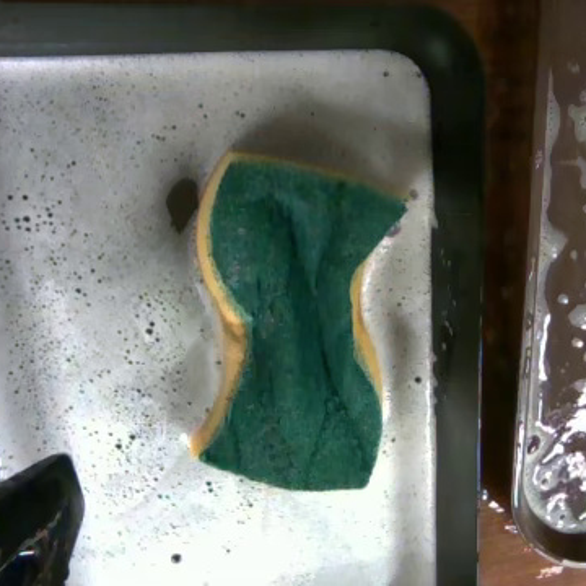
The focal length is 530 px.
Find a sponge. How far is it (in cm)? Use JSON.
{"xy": [295, 222], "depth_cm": 17.6}
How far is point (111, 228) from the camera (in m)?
0.191
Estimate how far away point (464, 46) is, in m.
0.167
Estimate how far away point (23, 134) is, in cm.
18.0
